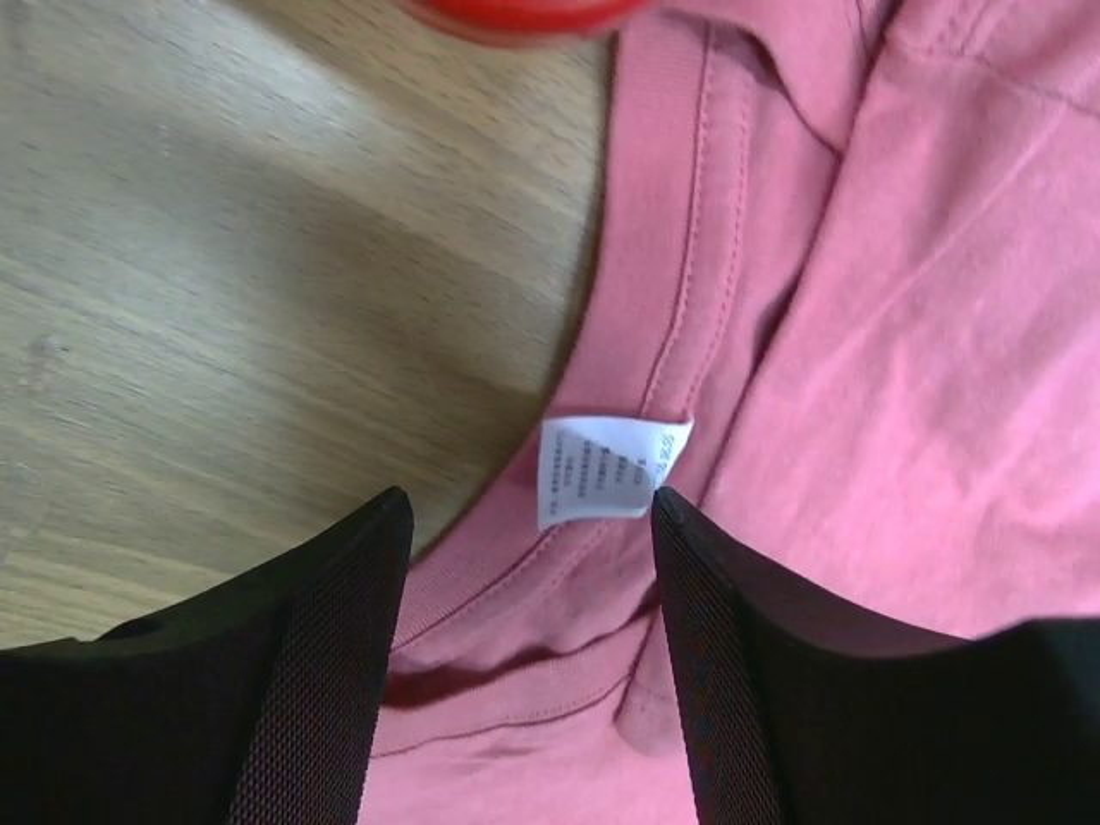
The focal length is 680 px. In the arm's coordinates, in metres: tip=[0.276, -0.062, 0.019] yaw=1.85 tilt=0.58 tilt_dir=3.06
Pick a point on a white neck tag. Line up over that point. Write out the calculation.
White neck tag: at (602, 468)
Where the gripper would land: (521, 494)
Error right in the picture ~ 0.017 m
Error up in the picture ~ 0.006 m
Picture right, in the arm's axes = (cos(yaw), sin(yaw)) = (cos(1.85), sin(1.85)) = (-0.276, 0.961)
Picture up, in the arm's axes = (-sin(yaw), cos(yaw)) = (-0.961, -0.276)
Move = error right * picture right + error up * picture up = 0.017 * (-0.276, 0.961) + 0.006 * (-0.961, -0.276) = (-0.010, 0.015) m
New position = tip + move = (0.276, -0.062) + (-0.010, 0.015) = (0.266, -0.047) m
Length of the move = sqrt((-0.010)**2 + 0.015**2) = 0.018 m
Lined up already (within 0.02 m)? 0.018 < 0.02, so yes
